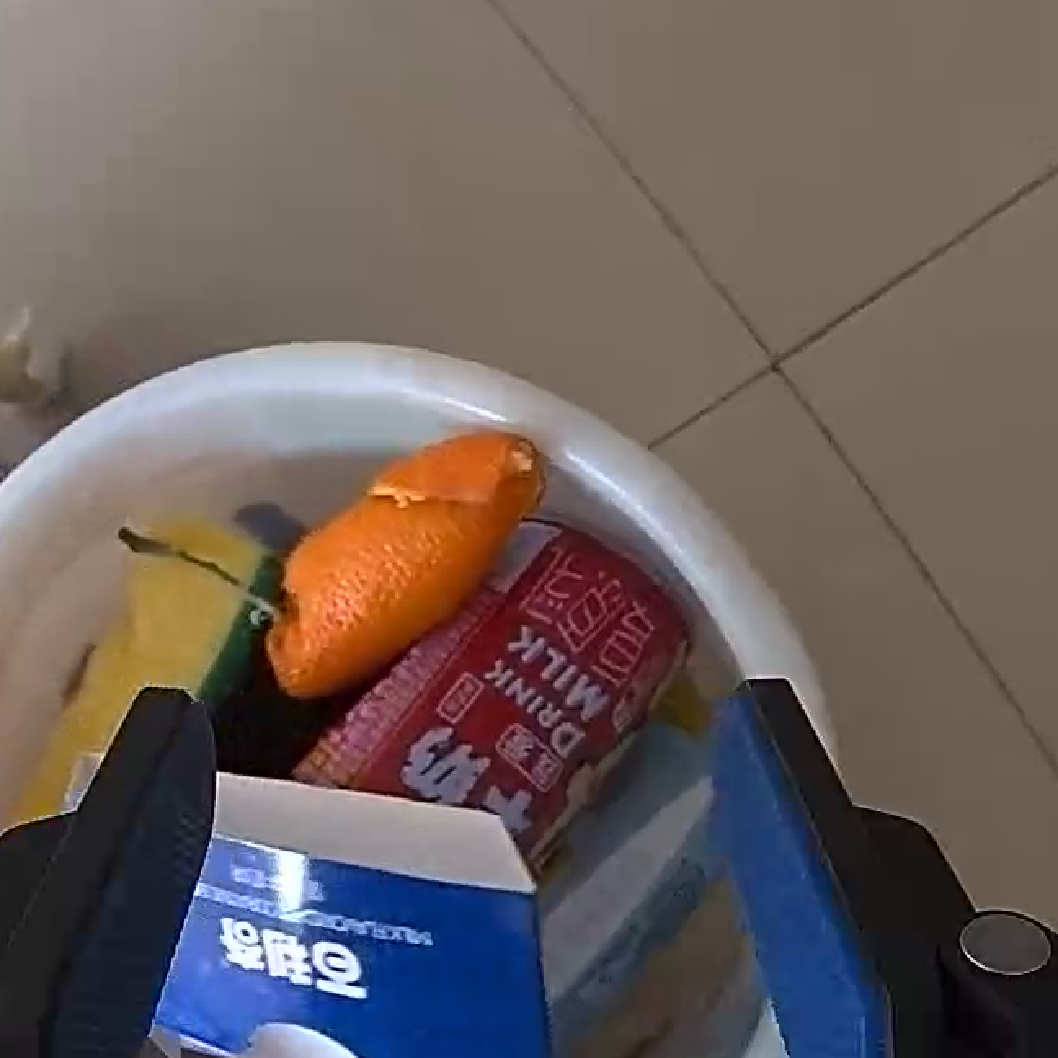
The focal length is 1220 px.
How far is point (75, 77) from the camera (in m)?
0.666
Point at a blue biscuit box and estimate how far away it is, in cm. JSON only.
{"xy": [368, 986], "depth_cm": 17.5}
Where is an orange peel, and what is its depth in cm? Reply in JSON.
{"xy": [399, 570], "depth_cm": 21.9}
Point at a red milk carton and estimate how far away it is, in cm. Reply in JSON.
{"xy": [531, 707], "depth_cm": 22.3}
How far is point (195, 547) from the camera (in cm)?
25.1
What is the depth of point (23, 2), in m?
0.695
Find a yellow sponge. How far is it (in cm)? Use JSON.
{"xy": [155, 611], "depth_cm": 24.7}
